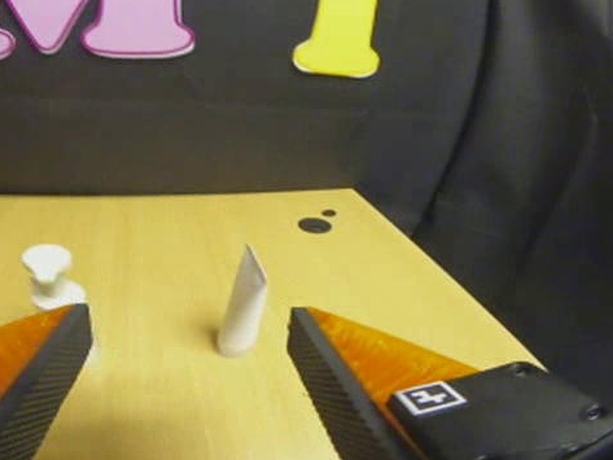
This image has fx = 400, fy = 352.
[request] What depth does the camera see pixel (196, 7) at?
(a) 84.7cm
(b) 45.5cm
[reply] b
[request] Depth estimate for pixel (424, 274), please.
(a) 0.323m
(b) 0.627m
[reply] b
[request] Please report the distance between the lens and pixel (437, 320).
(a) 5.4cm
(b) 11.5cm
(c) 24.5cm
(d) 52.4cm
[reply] d
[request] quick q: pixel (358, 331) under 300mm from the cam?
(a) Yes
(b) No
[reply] a
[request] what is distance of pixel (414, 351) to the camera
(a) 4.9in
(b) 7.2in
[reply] a
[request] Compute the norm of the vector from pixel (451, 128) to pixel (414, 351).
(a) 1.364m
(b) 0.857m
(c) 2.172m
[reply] b
